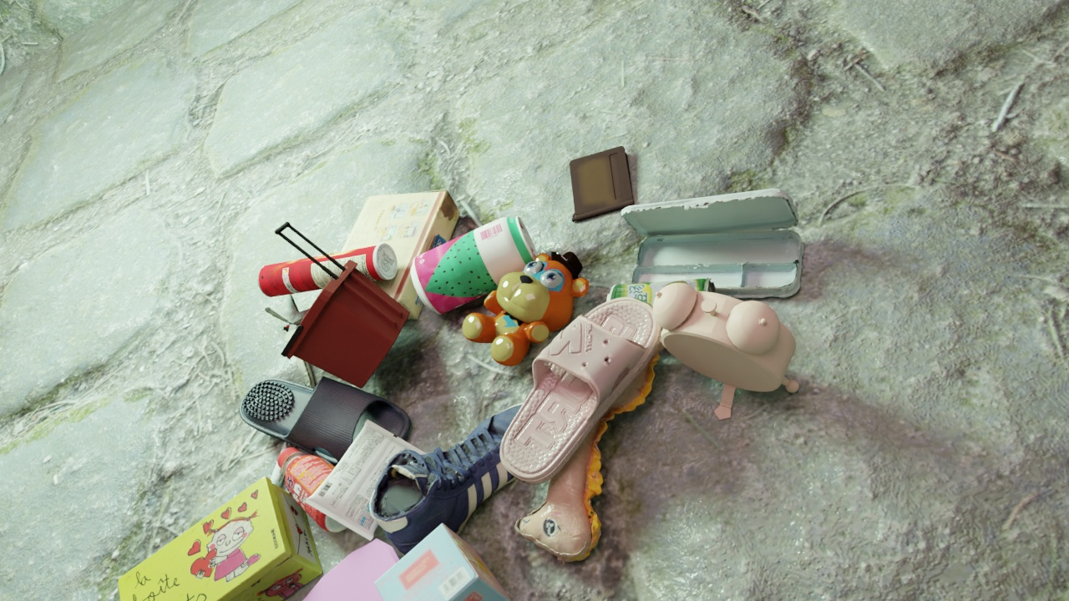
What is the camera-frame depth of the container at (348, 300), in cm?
101.0
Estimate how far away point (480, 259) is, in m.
1.018
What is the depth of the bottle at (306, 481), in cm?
95.9
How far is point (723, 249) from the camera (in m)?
0.879
